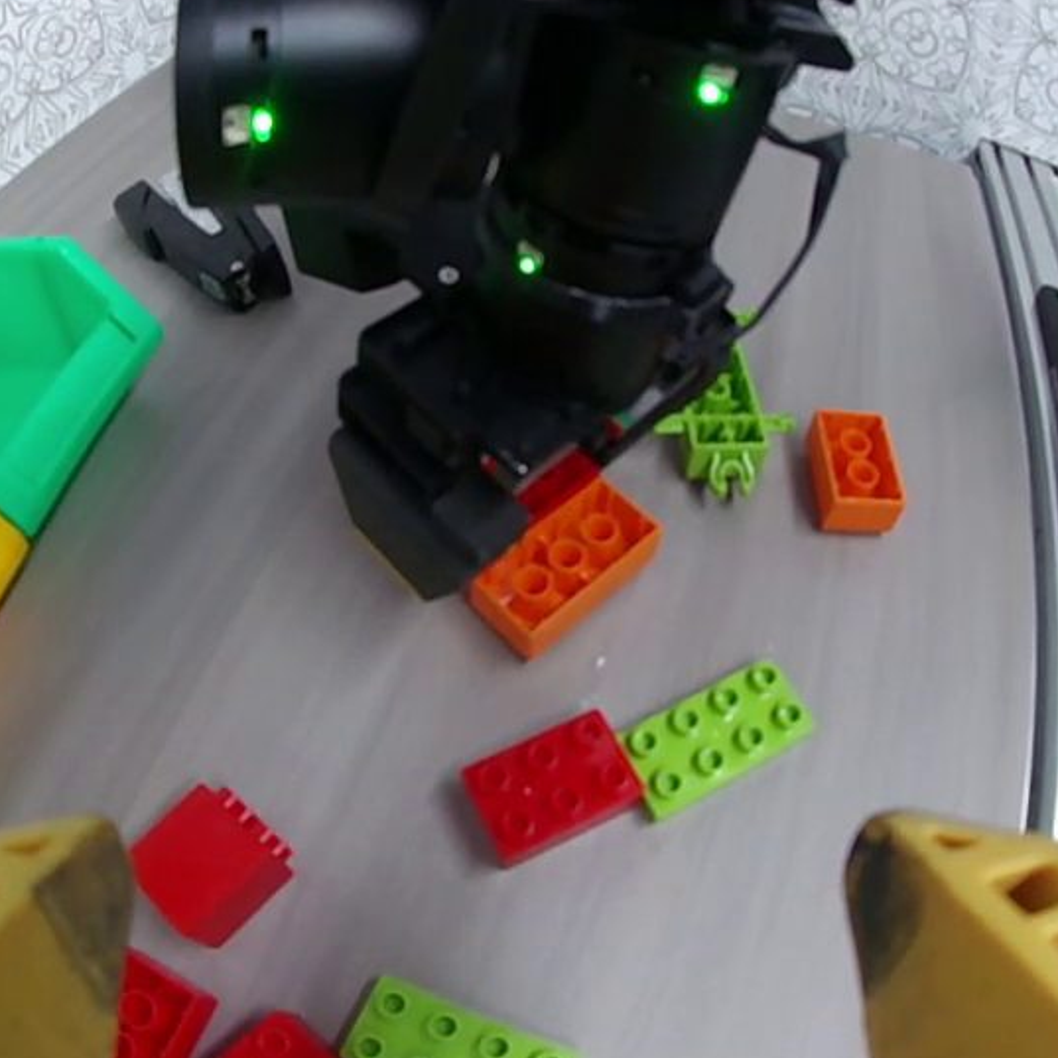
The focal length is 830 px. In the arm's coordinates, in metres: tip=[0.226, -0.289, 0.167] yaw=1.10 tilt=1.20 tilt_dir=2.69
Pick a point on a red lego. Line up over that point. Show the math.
Red lego: pixel (205, 863)
Where the gripper would land: (502, 987)
Error right in the image: about -0.085 m
Error up in the image: about 0.031 m
Image right, in the arm's axes = (cos(yaw), sin(yaw)) = (cos(1.10), sin(1.10)) = (0.454, 0.891)
Image up, in the arm's axes = (-sin(yaw), cos(yaw)) = (-0.891, 0.454)
Move = error right * image right + error up * image up = -0.085 * (0.454, 0.891) + 0.031 * (-0.891, 0.454) = (-0.066, -0.062) m
New position = tip + move = (0.226, -0.289) + (-0.066, -0.062) = (0.160, -0.351) m
Distance to move = sqrt((-0.066)^2 + (-0.062)^2) = 0.091 m
Already lined up (within 0.02 m)? 0.091 >= 0.02, so no
